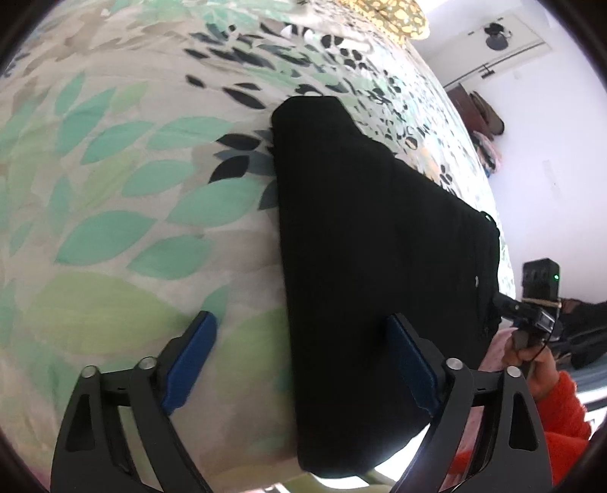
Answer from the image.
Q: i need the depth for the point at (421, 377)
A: Around 7.1 centimeters.
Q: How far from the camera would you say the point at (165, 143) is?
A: 11.8 centimeters or so.
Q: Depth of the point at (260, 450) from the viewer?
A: 9.7 centimeters or so.
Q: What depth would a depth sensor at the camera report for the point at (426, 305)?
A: Roughly 14.9 centimeters from the viewpoint.
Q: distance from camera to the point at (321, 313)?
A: Somewhere near 11.7 centimeters.
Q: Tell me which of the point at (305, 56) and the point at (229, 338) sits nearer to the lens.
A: Closer: the point at (229, 338)
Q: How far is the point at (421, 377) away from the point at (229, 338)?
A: About 9.3 centimeters, straight-line.
